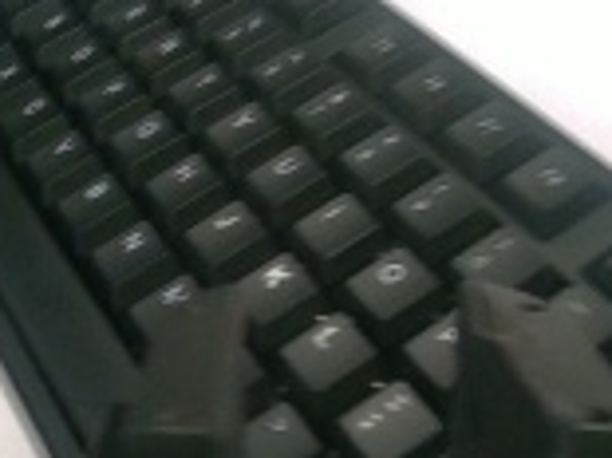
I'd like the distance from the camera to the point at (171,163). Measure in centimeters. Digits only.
20.1
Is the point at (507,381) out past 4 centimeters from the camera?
Yes.
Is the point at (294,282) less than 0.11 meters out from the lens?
No.
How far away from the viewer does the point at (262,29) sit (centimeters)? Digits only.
22.4
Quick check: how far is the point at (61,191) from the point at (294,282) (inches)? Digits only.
2.5
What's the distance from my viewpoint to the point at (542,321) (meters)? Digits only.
0.090
